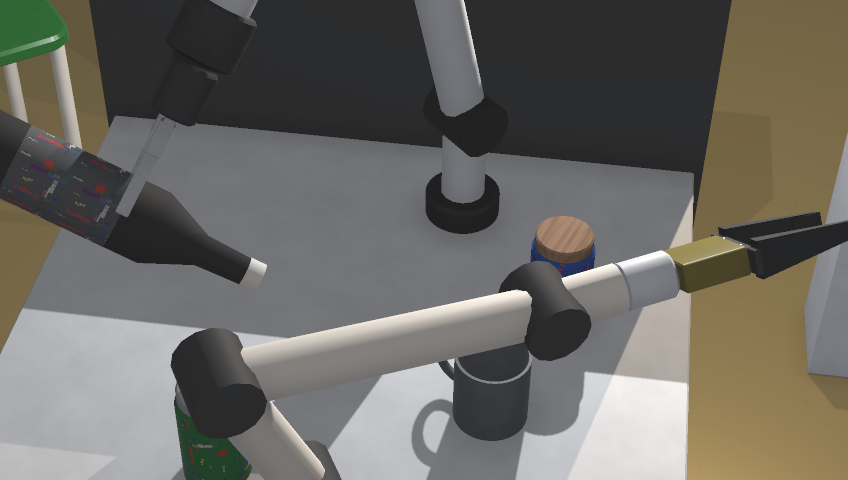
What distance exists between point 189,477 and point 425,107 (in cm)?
50.1

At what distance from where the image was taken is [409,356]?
1256mm

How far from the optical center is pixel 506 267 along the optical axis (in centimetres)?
176.1

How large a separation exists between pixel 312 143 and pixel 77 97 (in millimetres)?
1604

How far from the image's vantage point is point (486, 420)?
1.548 m

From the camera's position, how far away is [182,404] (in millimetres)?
1437

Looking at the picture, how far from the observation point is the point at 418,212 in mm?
1830

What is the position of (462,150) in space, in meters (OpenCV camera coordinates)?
(0.043, -0.099, 1.712)

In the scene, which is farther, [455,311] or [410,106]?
[410,106]

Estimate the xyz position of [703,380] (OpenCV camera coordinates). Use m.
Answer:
(0.502, 0.252, 2.783)

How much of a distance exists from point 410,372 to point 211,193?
376 millimetres

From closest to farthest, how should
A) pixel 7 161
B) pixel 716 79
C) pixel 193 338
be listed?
pixel 193 338
pixel 7 161
pixel 716 79

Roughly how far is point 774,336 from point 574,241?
1352 mm

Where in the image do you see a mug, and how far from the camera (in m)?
(490,400), 1.527 m

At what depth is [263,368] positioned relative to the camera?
3.943ft

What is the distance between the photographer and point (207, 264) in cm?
150.8

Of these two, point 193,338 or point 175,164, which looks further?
point 175,164

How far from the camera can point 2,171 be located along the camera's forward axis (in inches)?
56.63
